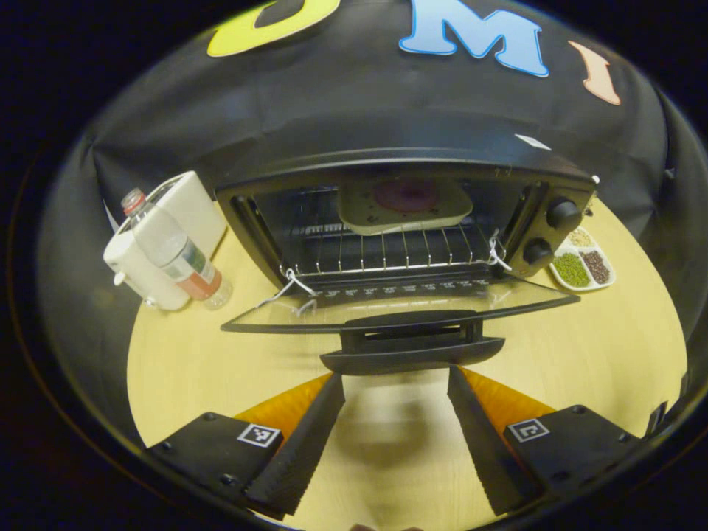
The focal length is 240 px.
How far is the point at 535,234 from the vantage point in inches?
6.82

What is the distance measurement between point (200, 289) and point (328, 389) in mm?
268

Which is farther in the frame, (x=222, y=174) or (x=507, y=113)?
(x=222, y=174)

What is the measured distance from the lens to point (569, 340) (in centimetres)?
18.5

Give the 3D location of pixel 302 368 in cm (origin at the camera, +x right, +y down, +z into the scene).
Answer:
(-6.1, 12.8, 23.6)

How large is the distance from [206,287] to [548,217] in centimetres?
41.4

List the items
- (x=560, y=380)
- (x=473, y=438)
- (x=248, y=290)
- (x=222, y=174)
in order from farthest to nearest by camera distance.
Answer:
(x=222, y=174) > (x=248, y=290) > (x=560, y=380) > (x=473, y=438)

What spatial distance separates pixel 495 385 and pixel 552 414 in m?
0.05

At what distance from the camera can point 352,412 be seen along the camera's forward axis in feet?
0.64

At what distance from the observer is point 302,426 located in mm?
79

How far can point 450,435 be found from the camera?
15.7cm

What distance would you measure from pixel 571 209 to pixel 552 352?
189 millimetres

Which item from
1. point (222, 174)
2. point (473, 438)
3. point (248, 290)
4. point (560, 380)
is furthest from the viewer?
point (222, 174)

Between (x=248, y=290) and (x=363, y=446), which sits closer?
(x=363, y=446)

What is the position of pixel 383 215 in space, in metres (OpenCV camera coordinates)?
(0.032, -0.064, 0.258)

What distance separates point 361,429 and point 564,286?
333 millimetres

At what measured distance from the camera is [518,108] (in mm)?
321

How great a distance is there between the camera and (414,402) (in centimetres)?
19.2

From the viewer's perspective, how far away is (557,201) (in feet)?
0.44

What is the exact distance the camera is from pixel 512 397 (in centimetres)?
8.0

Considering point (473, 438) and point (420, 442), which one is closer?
point (473, 438)

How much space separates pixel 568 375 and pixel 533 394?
0.195 ft

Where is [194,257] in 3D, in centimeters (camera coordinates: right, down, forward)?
(-21.8, -1.3, 26.7)
